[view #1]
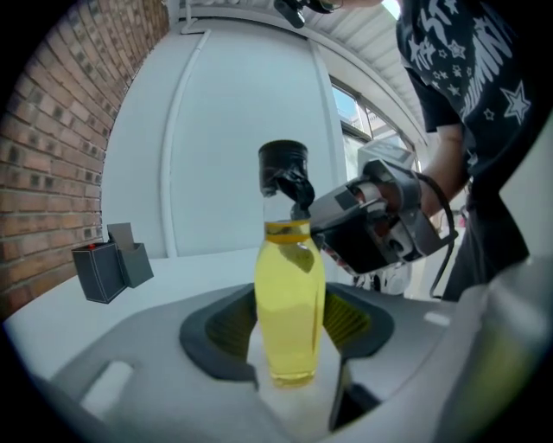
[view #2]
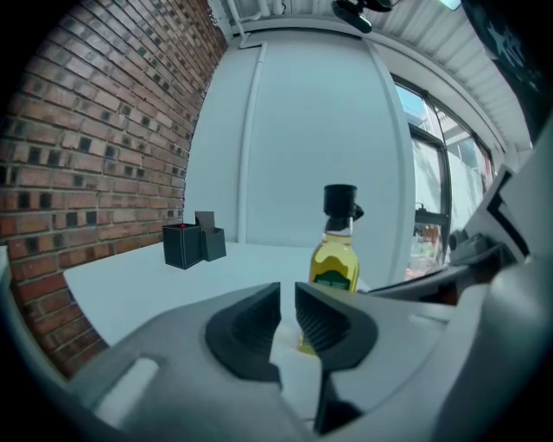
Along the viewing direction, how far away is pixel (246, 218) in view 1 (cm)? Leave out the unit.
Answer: 56.9
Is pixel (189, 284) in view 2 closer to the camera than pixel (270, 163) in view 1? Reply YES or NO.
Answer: NO
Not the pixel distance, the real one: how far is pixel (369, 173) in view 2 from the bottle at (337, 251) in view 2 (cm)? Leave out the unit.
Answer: 66.6
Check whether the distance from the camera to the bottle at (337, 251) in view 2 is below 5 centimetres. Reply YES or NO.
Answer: NO
